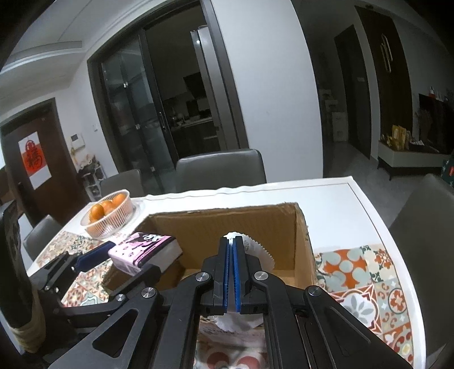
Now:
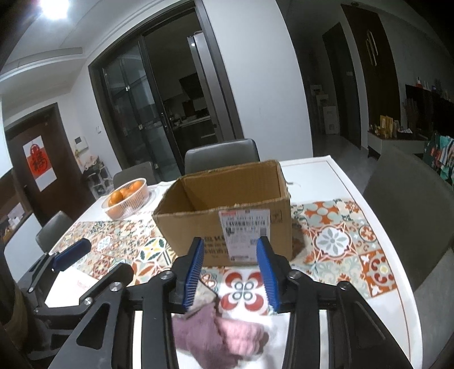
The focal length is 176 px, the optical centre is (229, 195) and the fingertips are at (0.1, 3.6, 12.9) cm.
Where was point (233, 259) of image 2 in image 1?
[220, 334]
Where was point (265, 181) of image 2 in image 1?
[275, 230]
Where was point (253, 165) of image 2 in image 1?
[258, 209]
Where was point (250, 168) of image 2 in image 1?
[254, 213]
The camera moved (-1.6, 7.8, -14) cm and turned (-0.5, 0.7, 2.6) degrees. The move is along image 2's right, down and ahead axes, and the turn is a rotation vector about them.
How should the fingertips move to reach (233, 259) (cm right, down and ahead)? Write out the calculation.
In image 1: (220, 334)
Lens distortion: too large to triangulate
Depth: about 31.6 cm
Right of the camera: about 0.7 cm
Down from the camera: about 12.0 cm
Offset = (right, down, depth) - fingertips = (0.7, 12.0, 31.6) - (0.1, 3.6, 12.9) = (0.6, 8.4, 18.7) cm
If I closed now, would that point be between the fingertips? no
